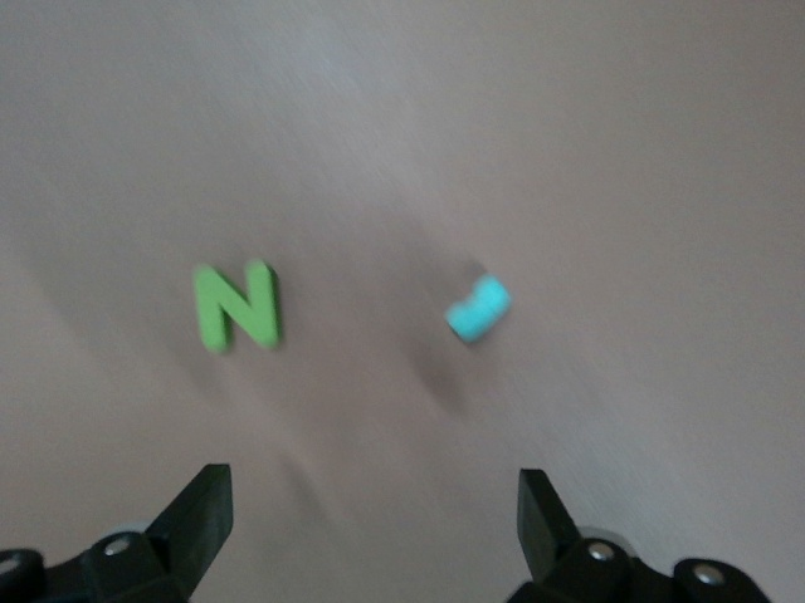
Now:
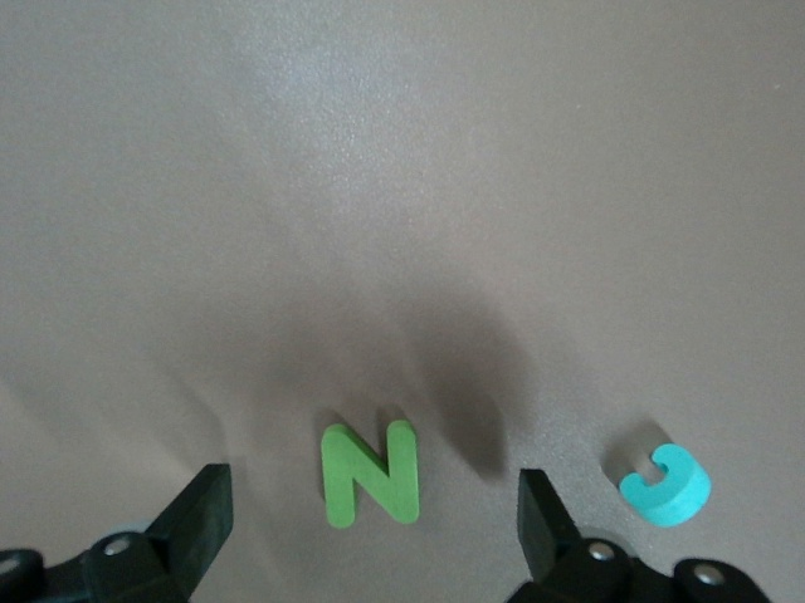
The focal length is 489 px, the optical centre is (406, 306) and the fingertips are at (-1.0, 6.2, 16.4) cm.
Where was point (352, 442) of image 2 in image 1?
[219, 277]
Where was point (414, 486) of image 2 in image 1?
[271, 314]
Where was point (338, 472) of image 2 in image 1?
[207, 300]
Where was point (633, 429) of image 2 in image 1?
[460, 268]
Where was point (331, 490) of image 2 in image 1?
[202, 315]
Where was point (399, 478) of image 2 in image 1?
[258, 308]
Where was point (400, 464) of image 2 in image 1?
[258, 296]
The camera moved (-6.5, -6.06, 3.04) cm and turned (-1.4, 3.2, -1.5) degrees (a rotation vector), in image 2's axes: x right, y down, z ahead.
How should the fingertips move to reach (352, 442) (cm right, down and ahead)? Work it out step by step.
In image 1: (219, 277)
Lens distortion: small
With the camera's turn undone = (219, 277) rotated by (1.4, -3.2, 1.5) degrees = (188, 259)
Disparity in y = 259 - 442 = -183 px
Pixels from centre = 259 - 306 = -47 px
Depth = (focal length * move down - pixels from centre * move ahead) / disparity = (489 * (-6.06) - (-47) * 3.04) / (-183) = (-2963.34 - (-142.88)) / (-183) = -2820.46 / (-183) = 15.4 cm
Right of the camera = (x - centre x) * depth / focal length = (352 - 406) * 15.4 / 489 = -1.7 cm
Down from the camera = (y - centre y) * depth / focal length = (442 - 306) * 15.4 / 489 = 4.3 cm
From the fingertips = (right, down, depth) - fingertips = (-1.7, 4.3, 15.4) - (-1.0, 6.2, 16.4) = (-0.7, -1.9, -1.0) cm
Between the fingers? no
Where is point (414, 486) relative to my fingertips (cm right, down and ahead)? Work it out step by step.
In image 1: (271, 314)
Lens distortion: small
With the camera's turn undone = (271, 314) rotated by (1.4, -3.2, 1.5) degrees = (241, 298)
Disparity in y = 298 - 486 = -188 px
Pixels from centre = 298 - 306 = -8 px
Depth = (focal length * move down - pixels from centre * move ahead) / disparity = (489 * (-6.06) - (-8) * 3.04) / (-188) = (-2963.34 - (-24.32)) / (-188) = -2939.02 / (-188) = 15.6 cm
Right of the camera = (x - centre x) * depth / focal length = (414 - 406) * 15.6 / 489 = 0.3 cm
Down from the camera = (y - centre y) * depth / focal length = (486 - 306) * 15.6 / 489 = 5.7 cm
From the fingertips = (right, down, depth) - fingertips = (0.3, 5.7, 15.6) - (-1.0, 6.2, 16.4) = (1.3, -0.5, -0.8) cm
Between the fingers? yes
